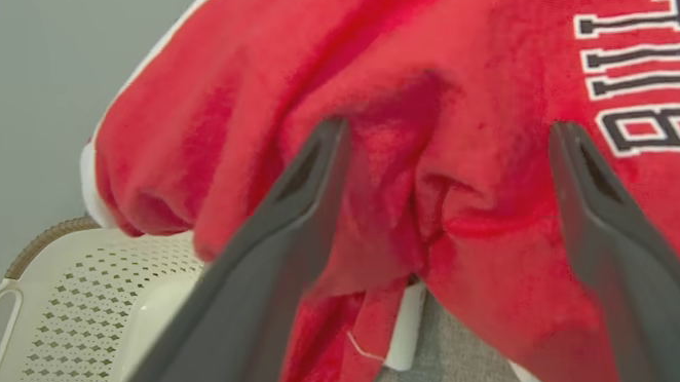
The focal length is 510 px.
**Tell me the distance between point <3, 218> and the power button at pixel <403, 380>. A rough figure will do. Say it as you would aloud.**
No power button visible.

**Is a white perforated plastic laundry basket visible?**
Yes.

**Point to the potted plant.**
No potted plant visible.

